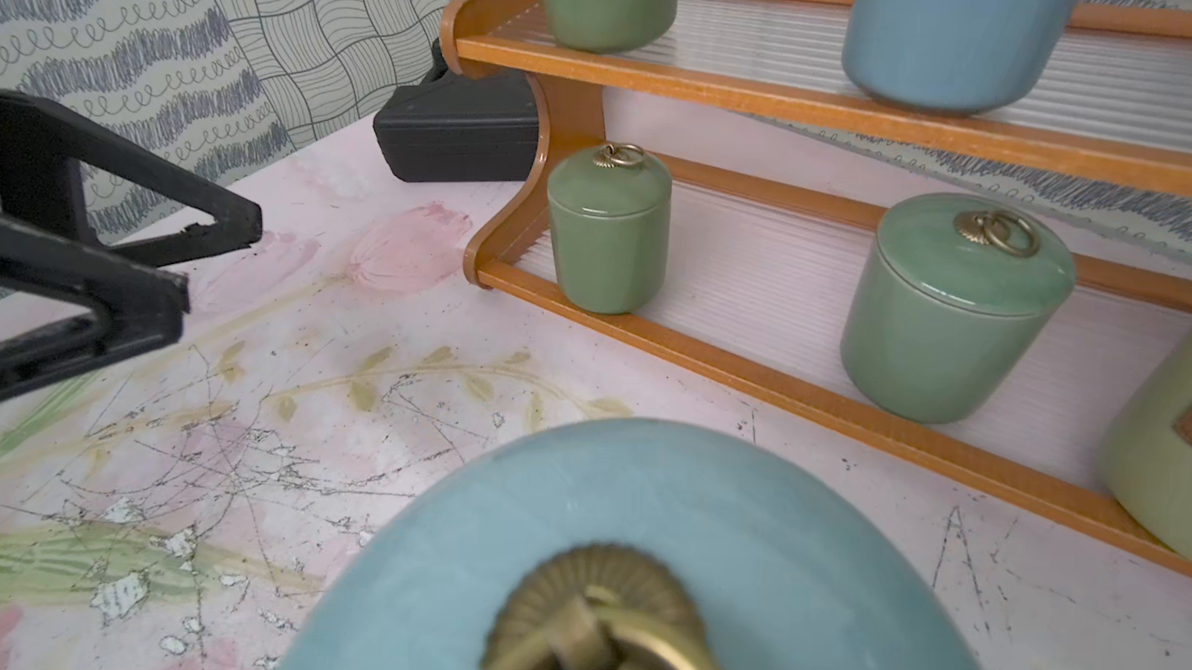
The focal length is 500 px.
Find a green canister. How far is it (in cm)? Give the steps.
Location: (971, 275)
Edges: (909, 418), (997, 204)
Apparent span = √((997 - 909)² + (418 - 204)²) = 231 px
True span ≈ 10.6 cm
Distance = focal length · true span / apparent span = 500 · 10.6 / 231 = 22.9 cm
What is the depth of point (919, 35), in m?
0.183
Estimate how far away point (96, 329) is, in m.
0.118
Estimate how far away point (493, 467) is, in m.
0.072
